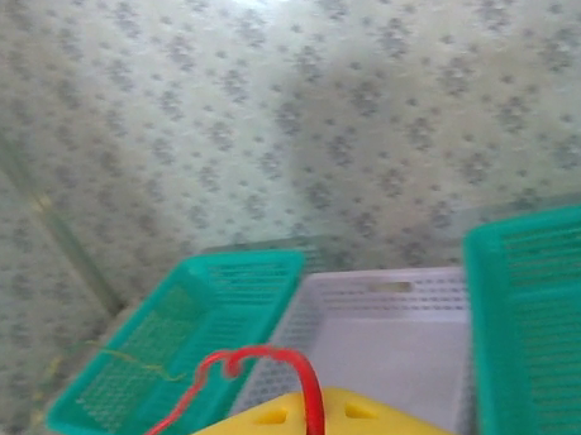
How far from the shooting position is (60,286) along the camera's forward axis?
3.230 feet

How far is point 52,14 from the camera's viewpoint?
733 millimetres

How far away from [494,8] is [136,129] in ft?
1.797

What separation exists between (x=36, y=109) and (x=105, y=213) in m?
0.213

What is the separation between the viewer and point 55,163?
905 mm

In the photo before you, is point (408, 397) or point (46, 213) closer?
point (408, 397)

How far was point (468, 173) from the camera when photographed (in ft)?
2.169

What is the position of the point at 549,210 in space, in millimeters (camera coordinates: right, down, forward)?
(330, -9, 613)

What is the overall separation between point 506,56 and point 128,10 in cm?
49.9

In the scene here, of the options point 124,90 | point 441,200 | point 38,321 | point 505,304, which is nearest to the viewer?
point 505,304

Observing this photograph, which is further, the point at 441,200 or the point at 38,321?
the point at 38,321

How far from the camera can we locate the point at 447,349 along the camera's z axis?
618 mm

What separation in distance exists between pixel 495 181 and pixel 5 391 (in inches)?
34.17

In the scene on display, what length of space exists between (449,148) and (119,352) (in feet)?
1.833

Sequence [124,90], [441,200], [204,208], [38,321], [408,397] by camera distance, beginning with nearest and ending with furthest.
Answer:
[408,397] → [441,200] → [124,90] → [204,208] → [38,321]

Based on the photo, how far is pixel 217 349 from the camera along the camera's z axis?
795 mm

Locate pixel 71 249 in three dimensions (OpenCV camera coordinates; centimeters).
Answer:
(-43.6, 6.5, 99.9)

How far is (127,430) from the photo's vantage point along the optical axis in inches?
28.11

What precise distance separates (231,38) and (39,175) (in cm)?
49.7

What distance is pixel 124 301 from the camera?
107.5cm

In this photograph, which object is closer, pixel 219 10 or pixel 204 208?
pixel 219 10

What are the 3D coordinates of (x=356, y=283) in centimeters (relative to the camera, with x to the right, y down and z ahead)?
(9.4, 9.5, 69.8)

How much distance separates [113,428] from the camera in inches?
27.88
